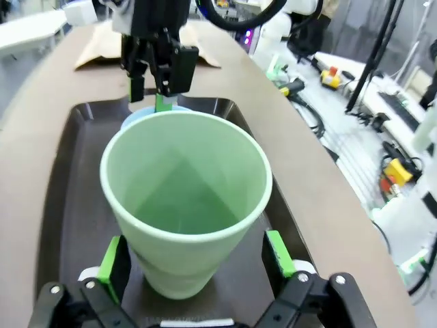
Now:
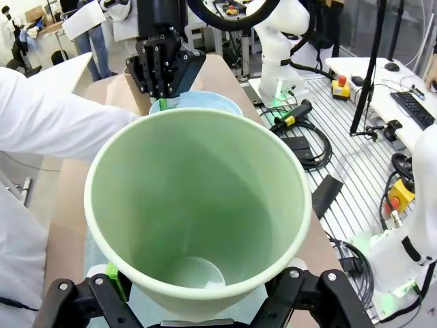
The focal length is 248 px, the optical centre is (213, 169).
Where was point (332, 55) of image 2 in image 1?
[311, 64]
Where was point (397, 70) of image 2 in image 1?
[382, 77]
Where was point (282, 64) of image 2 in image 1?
[282, 40]
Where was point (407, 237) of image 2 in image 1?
[428, 191]
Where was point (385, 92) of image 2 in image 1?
[374, 90]
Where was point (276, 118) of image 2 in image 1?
hidden
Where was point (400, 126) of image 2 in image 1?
[388, 119]
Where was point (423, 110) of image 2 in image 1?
[406, 112]
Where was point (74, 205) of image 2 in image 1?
[37, 118]
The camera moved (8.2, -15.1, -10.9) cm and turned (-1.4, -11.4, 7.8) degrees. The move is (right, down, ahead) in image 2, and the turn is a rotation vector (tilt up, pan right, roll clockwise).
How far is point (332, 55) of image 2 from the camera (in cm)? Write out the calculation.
Match in image 1: (311, 64)
Lens distortion: too large to triangulate
Estimated depth: about 218.3 cm
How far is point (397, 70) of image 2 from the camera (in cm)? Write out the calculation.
Match in image 1: (382, 77)
Lens distortion: too large to triangulate
Estimated depth: about 102.5 cm
